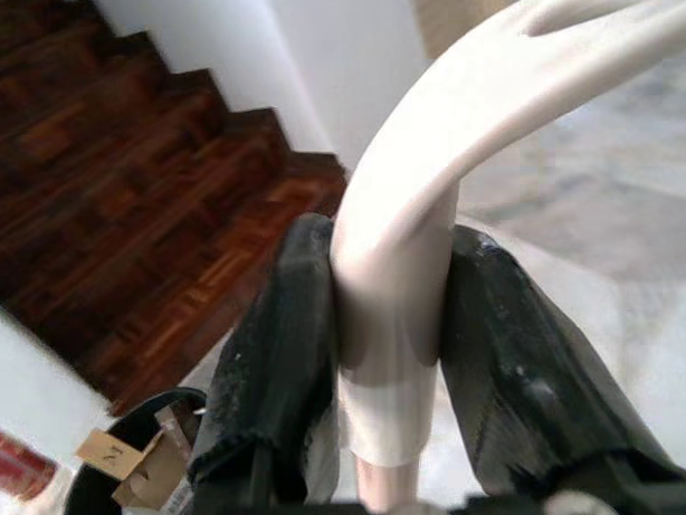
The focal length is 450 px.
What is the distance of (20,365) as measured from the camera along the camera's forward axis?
0.85m

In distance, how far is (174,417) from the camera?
0.79 m

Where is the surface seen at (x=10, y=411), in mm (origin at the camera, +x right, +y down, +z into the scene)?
(-624, 289, 849)

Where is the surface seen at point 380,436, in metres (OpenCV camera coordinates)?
(0.008, 0.039, 0.101)

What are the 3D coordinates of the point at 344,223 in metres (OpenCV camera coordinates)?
(0.000, -0.005, 0.072)

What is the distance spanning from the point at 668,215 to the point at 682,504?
3.569 feet

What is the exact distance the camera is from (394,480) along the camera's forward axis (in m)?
0.11

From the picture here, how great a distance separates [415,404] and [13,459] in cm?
131.5

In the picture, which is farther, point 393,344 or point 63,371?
point 63,371

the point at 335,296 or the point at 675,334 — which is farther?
the point at 675,334

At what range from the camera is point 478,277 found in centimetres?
6.9

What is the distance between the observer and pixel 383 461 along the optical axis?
10.7cm

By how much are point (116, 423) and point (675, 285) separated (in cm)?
105.9

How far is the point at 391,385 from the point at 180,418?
2.634ft

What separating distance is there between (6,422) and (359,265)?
1.05m

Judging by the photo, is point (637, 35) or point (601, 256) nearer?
point (637, 35)

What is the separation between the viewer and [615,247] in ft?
3.14

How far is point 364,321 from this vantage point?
0.08 metres

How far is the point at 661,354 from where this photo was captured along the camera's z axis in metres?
0.78

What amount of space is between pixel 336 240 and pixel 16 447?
134.0 cm

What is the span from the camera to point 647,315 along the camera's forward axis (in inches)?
32.83
